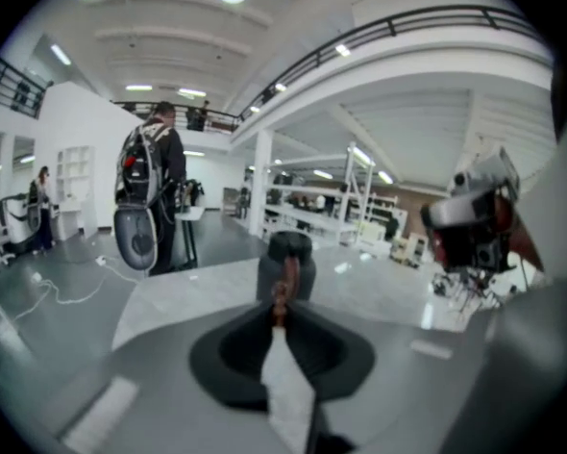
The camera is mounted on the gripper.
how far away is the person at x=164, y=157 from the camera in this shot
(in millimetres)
Estimated at 705 millimetres.
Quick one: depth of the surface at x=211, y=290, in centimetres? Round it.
About 38 centimetres from the camera.
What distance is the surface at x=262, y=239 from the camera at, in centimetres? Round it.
The camera is 318 centimetres from the surface at x=262, y=239.
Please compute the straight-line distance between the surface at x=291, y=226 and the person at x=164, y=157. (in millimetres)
~2613 millimetres
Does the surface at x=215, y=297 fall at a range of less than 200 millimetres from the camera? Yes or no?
No.
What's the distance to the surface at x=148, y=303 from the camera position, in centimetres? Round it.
Its depth is about 27 centimetres.
